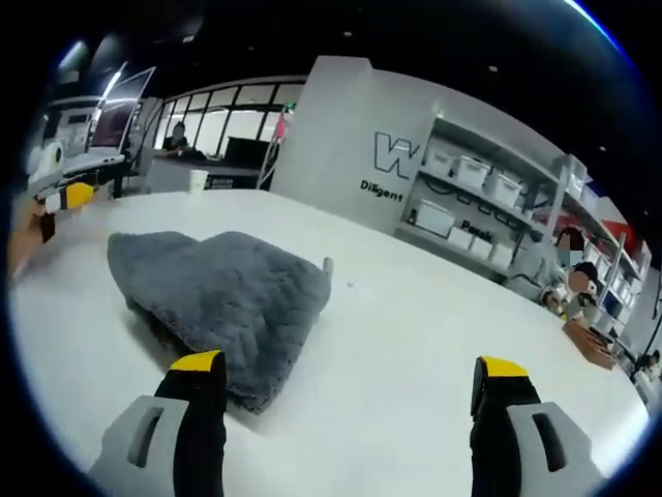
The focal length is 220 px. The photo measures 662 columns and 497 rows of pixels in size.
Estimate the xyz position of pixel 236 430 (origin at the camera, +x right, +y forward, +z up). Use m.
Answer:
(-0.075, 0.106, -0.122)

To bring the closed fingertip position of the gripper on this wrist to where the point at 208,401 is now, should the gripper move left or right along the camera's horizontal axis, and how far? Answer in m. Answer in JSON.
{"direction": "left", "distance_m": 0.069}

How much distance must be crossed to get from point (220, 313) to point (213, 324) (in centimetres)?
1.4

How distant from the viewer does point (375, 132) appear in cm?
230.4

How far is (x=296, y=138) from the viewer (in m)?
2.509

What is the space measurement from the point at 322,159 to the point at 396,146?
0.931m

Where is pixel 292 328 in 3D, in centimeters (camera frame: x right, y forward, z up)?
(-4.0, 16.6, -5.6)

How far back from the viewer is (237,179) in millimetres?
2333

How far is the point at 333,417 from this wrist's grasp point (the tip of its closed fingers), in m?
0.079

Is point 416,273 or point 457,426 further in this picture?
point 416,273

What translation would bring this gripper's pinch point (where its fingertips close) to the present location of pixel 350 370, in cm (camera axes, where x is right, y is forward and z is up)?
(-0.4, 7.6, -5.8)

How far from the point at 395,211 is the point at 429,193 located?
0.468m

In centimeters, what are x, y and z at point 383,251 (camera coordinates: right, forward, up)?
(12.5, 66.4, 2.3)

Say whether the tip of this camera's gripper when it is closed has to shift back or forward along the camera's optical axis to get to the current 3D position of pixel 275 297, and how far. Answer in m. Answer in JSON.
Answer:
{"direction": "forward", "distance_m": 0.065}

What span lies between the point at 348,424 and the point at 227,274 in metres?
0.169

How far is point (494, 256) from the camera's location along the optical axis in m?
1.908

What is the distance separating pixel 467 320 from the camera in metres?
0.388

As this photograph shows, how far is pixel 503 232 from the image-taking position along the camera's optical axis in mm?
2108

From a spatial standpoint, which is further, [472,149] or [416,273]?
[472,149]

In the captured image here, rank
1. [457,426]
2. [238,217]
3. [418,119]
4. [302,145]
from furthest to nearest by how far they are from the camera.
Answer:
[302,145] > [418,119] > [238,217] > [457,426]

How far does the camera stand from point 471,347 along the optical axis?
29.8 centimetres

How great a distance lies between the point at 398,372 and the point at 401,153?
8.393 ft

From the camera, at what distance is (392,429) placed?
0.473 ft

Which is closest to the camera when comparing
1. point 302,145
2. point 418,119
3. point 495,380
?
point 495,380

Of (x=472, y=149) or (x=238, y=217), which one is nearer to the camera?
(x=238, y=217)

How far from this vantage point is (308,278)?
22.5 centimetres

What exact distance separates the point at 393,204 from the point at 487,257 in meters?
1.239
